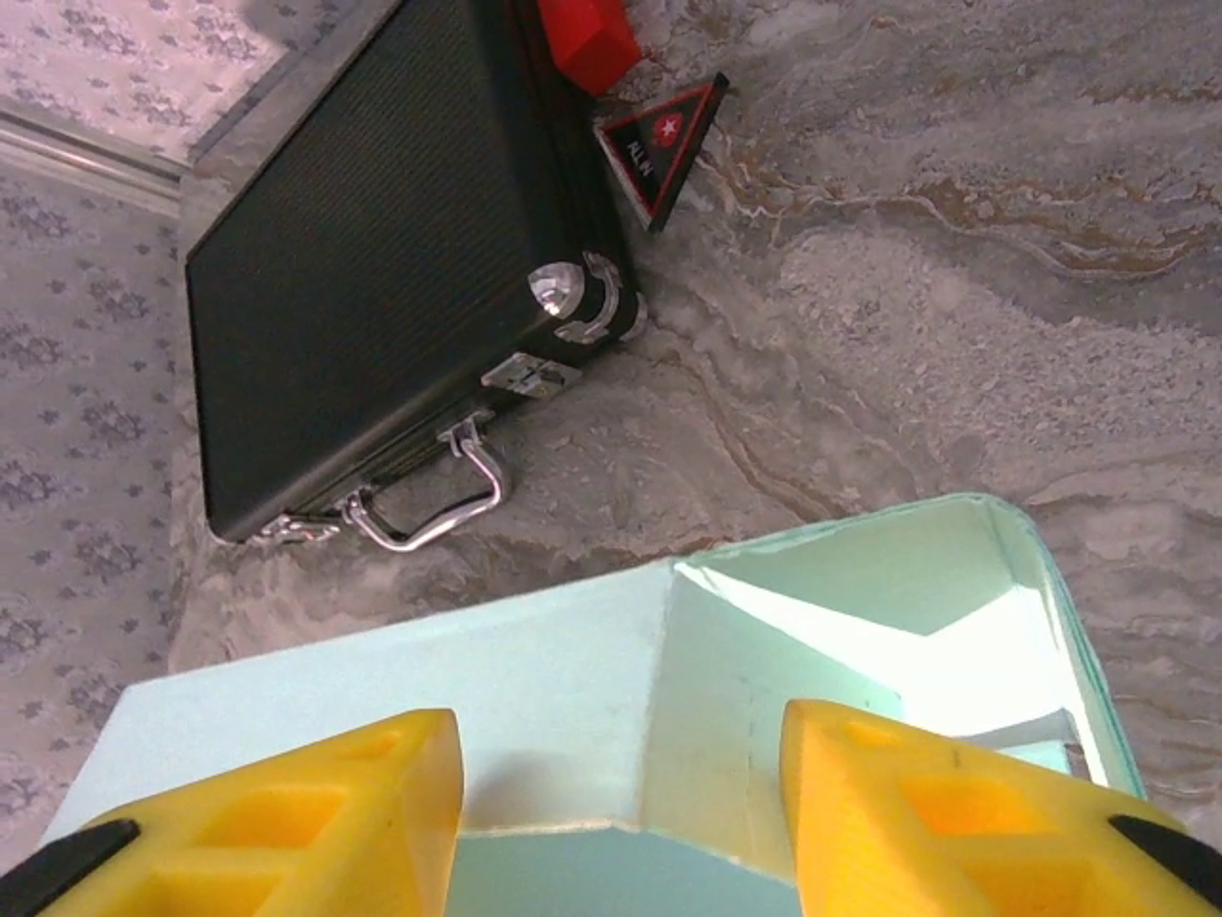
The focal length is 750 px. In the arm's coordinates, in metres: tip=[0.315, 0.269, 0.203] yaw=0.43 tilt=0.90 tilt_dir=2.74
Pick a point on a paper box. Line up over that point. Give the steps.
Paper box: at (554, 669)
Spot straight below the gripper: (622, 741)
Gap right in the picture: about -0.013 m
Gap up in the picture: about 0.008 m
Picture right, in the arm's axes = (cos(yaw), sin(yaw)) = (cos(0.43), sin(0.43)) = (0.909, 0.417)
Picture up, in the arm's axes = (-sin(yaw), cos(yaw)) = (-0.417, 0.909)
Move = gap right * picture right + gap up * picture up = -0.013 * (0.909, 0.417) + 0.008 * (-0.417, 0.909) = (-0.015, 0.002) m
Target = tip + move = (0.315, 0.269) + (-0.015, 0.002) = (0.300, 0.271) m
Distance to move = sqrt((-0.015)^2 + 0.002^2) = 0.015 m
Lined up before the move (within 0.02 m)? 0.015 < 0.02, so yes
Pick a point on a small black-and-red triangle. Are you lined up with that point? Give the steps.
Small black-and-red triangle: at (665, 144)
Spot straight below the gripper: (622, 741)
Gap right in the picture: about -0.108 m (measured in the arm's xy plane; from this camera angle, the point appears right of the landing spot)
Gap up in the picture: about 0.210 m
Picture right, in the arm's axes = (cos(yaw), sin(yaw)) = (cos(0.43), sin(0.43)) = (0.909, 0.417)
Picture up, in the arm's axes = (-sin(yaw), cos(yaw)) = (-0.417, 0.909)
Move = gap right * picture right + gap up * picture up = -0.108 * (0.909, 0.417) + 0.210 * (-0.417, 0.909) = (-0.186, 0.146) m
Target = tip + move = (0.315, 0.269) + (-0.186, 0.146) = (0.129, 0.415) m
Distance to move = sqrt((-0.186)^2 + 0.146^2) = 0.236 m
Lined up (within 0.02 m)? 0.236 >= 0.02, so no
